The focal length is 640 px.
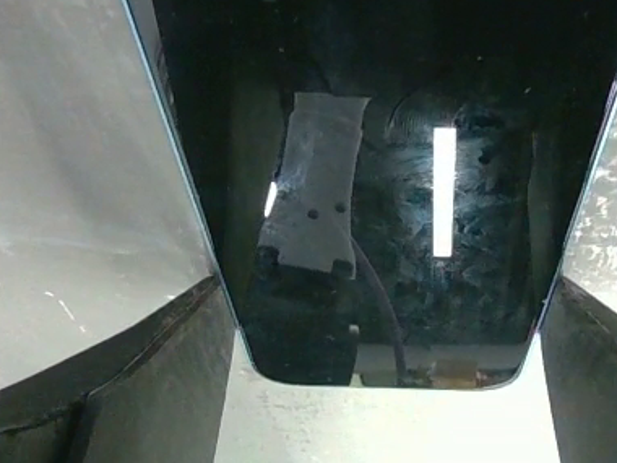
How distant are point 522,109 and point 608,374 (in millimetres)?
45

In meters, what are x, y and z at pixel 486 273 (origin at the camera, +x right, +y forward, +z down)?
(0.037, 0.129, 0.009)

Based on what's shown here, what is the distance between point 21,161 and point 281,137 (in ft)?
0.173

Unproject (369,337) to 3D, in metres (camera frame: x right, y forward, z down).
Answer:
(0.015, 0.151, 0.025)

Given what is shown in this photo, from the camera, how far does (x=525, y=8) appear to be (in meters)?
0.085

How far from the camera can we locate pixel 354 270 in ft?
0.434

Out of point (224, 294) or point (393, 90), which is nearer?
point (393, 90)

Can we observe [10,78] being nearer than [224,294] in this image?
Yes

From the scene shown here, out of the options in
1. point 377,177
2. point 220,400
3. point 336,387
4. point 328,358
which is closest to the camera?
point 377,177

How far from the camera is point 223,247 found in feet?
0.440

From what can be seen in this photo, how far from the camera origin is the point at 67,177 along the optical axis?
128mm

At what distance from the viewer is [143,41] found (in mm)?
100

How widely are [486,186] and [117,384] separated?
68 mm

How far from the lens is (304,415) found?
205mm

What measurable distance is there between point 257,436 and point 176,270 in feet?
0.310

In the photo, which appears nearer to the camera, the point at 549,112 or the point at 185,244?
the point at 549,112

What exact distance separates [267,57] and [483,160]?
0.040 m

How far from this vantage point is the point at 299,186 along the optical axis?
11.6 centimetres

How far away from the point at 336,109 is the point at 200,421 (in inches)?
2.54

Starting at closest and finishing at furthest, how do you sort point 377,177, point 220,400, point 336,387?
1. point 377,177
2. point 220,400
3. point 336,387

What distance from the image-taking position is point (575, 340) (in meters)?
0.114

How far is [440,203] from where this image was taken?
0.115 metres

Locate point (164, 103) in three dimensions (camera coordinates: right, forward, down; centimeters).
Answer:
(-2.4, 10.9, -2.2)
